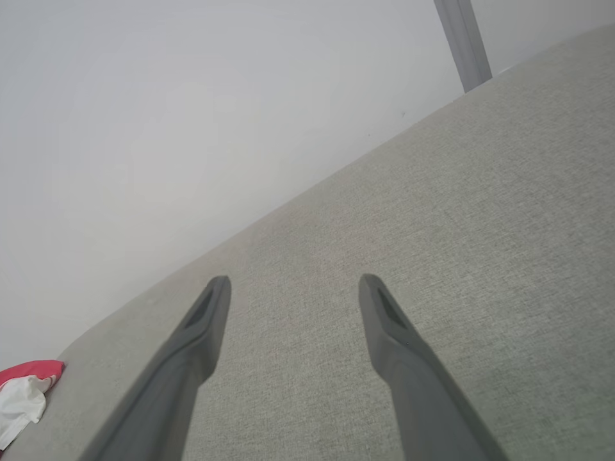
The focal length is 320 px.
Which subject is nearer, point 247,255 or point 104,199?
point 247,255

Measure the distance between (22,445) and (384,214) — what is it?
59.8 cm

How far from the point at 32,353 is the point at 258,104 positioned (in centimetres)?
90.0

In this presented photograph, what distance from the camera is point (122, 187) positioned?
59.8 centimetres

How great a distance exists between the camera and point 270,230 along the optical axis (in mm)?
404

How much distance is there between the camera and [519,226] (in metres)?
0.215

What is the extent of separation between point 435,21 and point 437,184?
369 millimetres

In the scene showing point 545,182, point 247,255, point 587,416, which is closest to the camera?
point 587,416

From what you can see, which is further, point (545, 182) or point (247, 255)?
point (247, 255)

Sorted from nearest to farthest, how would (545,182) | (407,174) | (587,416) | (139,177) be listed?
(587,416), (545,182), (407,174), (139,177)

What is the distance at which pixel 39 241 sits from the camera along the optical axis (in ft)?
2.097

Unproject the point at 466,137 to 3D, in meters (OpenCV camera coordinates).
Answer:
(0.154, -0.090, 0.316)

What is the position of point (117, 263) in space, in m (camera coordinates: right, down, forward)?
(-0.425, 0.074, 0.685)

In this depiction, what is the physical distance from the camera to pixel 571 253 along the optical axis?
186 millimetres

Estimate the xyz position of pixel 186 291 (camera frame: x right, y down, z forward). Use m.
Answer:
(-0.165, 0.084, 0.423)

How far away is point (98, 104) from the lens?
517mm

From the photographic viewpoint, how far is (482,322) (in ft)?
0.617

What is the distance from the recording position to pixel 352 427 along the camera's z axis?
0.190 meters

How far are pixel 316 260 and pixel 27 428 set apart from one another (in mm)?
534

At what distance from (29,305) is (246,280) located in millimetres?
726

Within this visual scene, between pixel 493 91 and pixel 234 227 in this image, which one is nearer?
pixel 493 91

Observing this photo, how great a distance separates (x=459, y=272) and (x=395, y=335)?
15.5 cm

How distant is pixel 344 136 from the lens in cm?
58.5
